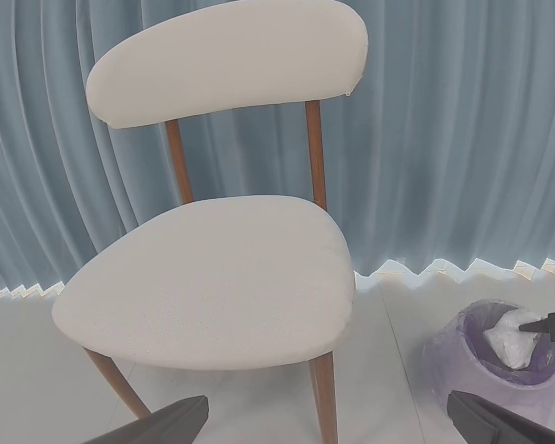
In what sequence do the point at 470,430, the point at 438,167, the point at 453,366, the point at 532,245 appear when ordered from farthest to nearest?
the point at 532,245, the point at 438,167, the point at 453,366, the point at 470,430

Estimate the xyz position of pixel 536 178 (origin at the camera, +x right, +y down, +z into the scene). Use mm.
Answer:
(873, -201, 630)

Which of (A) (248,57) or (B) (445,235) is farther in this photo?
(B) (445,235)

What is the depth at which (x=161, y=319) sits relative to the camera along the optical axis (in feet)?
0.815

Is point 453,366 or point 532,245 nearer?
point 453,366

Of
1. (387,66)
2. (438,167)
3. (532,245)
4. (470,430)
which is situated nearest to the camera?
(470,430)

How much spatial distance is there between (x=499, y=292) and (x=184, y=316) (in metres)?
1.053

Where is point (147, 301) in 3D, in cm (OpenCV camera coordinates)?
(-15.1, 8.4, 27.6)

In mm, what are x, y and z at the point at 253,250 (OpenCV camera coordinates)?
(-31, 36, 337)

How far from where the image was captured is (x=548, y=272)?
0.758 metres

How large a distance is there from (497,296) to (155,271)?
41.60 inches

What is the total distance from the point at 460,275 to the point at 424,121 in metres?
0.616

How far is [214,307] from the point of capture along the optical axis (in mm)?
254

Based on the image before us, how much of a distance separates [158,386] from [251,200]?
1.871ft

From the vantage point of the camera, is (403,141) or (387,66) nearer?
(387,66)

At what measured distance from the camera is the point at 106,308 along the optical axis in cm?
27.0

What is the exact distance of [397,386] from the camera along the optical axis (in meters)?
0.513

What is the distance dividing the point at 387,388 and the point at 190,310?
0.547 metres

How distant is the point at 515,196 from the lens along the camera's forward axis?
70.6 centimetres

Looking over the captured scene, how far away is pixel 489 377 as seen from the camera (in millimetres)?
281

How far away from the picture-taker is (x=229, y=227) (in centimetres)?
40.7

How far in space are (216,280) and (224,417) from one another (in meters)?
0.456

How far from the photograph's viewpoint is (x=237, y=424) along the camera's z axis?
1.620 feet
